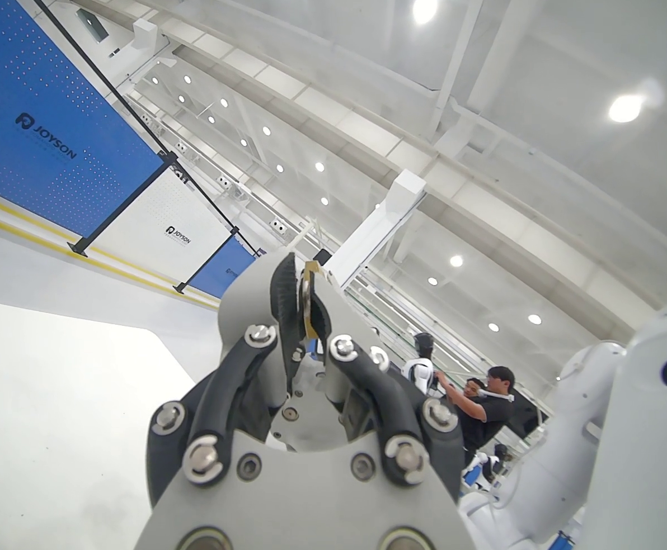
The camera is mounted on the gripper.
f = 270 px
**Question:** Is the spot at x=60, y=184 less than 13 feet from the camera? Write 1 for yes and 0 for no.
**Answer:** 1

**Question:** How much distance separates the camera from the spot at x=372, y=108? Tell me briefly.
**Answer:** Looks like 19.8 feet.

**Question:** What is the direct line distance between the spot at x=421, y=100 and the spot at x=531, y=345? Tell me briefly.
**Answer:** ~20.0 feet

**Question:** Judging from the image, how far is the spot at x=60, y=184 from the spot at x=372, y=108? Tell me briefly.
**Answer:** I get 19.9 feet.

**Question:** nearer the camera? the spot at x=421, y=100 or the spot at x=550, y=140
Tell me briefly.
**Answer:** Closer: the spot at x=550, y=140

